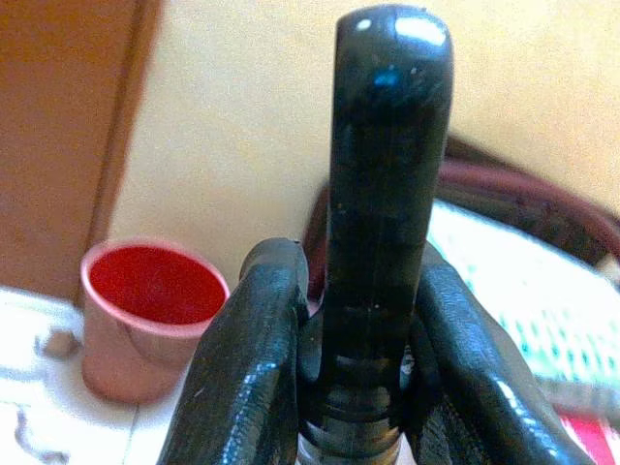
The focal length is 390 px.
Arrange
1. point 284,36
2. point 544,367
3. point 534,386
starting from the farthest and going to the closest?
point 284,36, point 544,367, point 534,386

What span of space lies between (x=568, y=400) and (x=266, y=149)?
66.6 centimetres

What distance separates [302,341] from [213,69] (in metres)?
0.781

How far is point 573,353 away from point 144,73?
2.731 ft

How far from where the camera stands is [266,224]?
0.929 m

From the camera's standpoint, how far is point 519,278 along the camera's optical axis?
0.570m

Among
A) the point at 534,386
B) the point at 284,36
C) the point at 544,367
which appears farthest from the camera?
the point at 284,36

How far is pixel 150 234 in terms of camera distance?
919 mm

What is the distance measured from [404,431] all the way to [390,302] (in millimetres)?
31

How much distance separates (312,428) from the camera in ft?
0.233

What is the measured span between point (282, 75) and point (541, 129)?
582 mm

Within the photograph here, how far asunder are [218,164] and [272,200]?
143 mm

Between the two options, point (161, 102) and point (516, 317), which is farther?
point (161, 102)

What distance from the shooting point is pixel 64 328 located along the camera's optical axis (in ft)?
3.091

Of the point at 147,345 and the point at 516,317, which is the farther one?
the point at 147,345

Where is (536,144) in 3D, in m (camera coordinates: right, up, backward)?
(0.508, 0.184, -0.891)

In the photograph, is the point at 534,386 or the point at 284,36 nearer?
the point at 534,386

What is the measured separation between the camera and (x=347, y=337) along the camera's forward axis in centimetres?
6.3

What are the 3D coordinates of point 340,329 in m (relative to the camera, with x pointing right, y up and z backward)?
(0.005, -0.017, -0.063)

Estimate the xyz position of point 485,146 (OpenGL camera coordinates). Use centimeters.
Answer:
(39.2, 17.9, -88.6)

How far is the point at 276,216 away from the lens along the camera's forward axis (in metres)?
0.921

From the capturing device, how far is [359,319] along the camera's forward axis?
6.1cm

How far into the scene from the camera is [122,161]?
0.831 m
